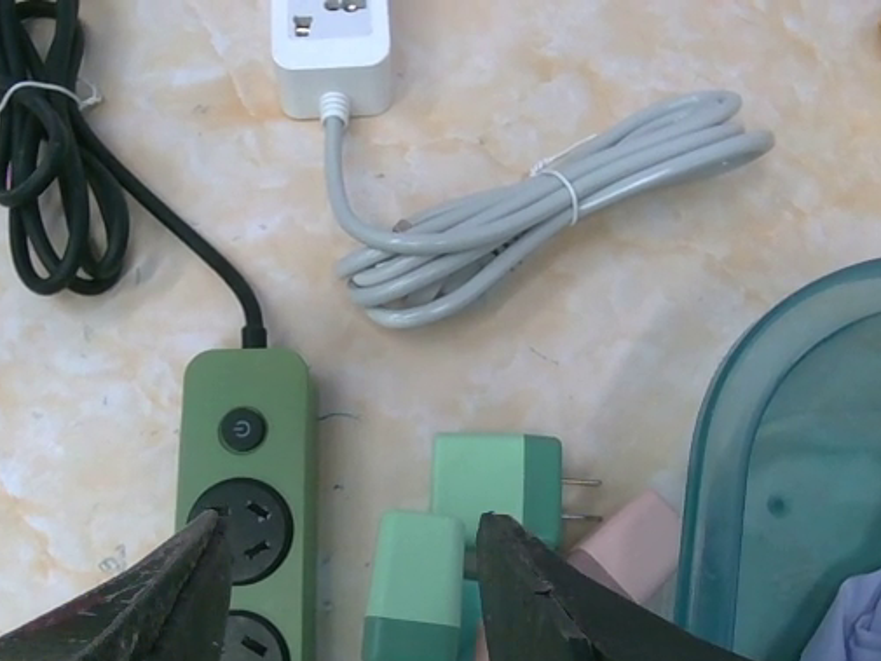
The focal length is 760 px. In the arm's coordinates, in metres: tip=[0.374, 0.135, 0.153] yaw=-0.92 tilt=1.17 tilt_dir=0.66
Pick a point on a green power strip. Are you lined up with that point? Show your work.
Green power strip: pixel (246, 443)
Where the gripper would land if it went straight down: (368, 569)
Offset right in the picture ≈ -0.043 m
Offset up in the picture ≈ 0.047 m
Picture right, in the arm's axes = (cos(yaw), sin(yaw)) = (cos(-0.92), sin(-0.92)) = (0.606, -0.796)
Picture up, in the arm's axes = (-sin(yaw), cos(yaw)) = (0.796, 0.606)
Move = offset right × picture right + offset up × picture up = -0.043 × (0.606, -0.796) + 0.047 × (0.796, 0.606) = (0.011, 0.063) m
New position = tip + move = (0.374, 0.135) + (0.011, 0.063) = (0.385, 0.198) m
Length of the move = √(0.011² + 0.063²) = 0.064 m
Lined up (within 0.02 m)? 0.064 ≥ 0.02, so no
